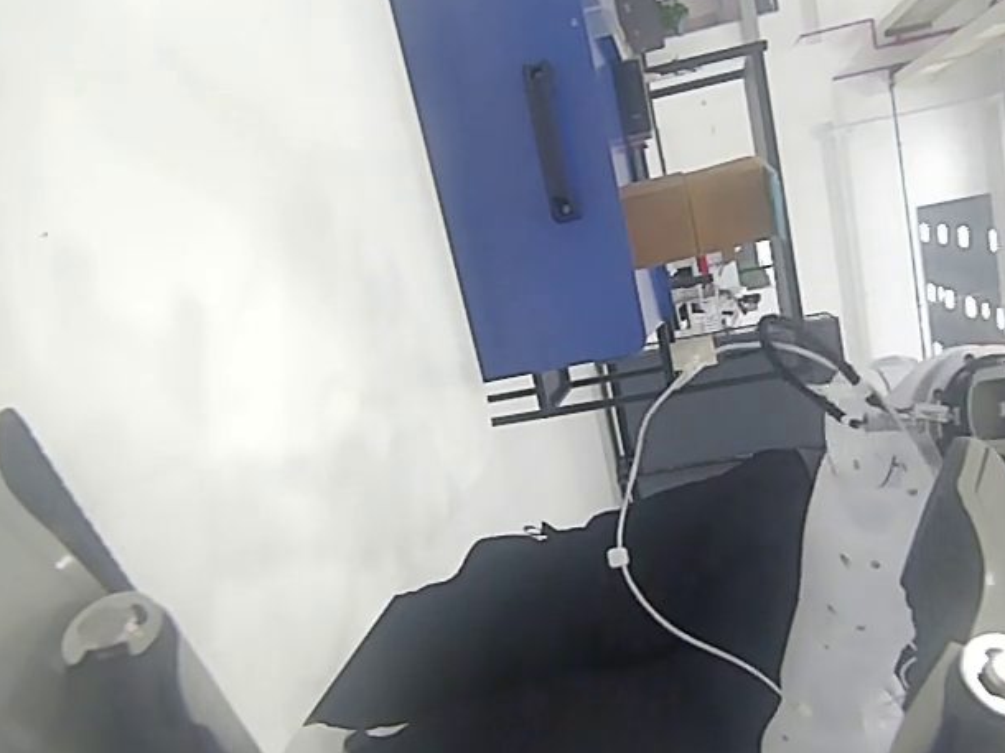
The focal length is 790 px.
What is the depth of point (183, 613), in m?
0.295
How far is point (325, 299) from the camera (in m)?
0.456
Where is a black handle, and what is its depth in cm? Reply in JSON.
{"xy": [539, 84], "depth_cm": 68.3}
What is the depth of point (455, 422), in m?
0.636
